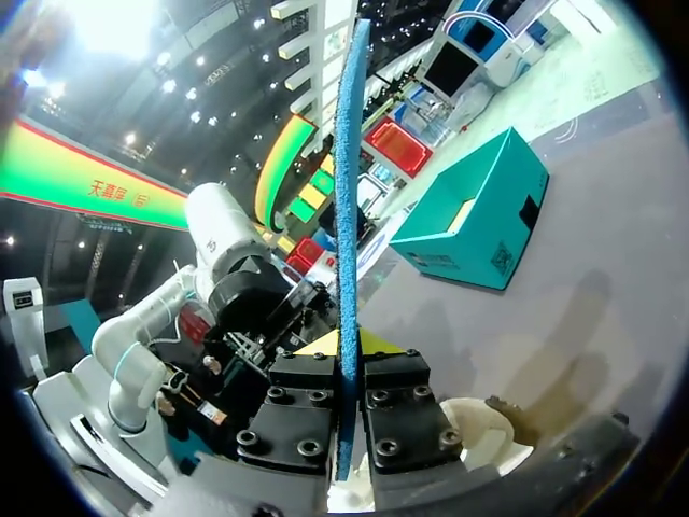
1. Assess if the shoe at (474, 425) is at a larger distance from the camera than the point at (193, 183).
No.
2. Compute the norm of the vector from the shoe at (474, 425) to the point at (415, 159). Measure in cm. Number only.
792.5
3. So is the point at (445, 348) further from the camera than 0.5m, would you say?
No.
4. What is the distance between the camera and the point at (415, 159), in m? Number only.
7.091
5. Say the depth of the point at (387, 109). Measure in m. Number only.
7.410
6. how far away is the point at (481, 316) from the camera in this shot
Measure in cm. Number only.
32.5
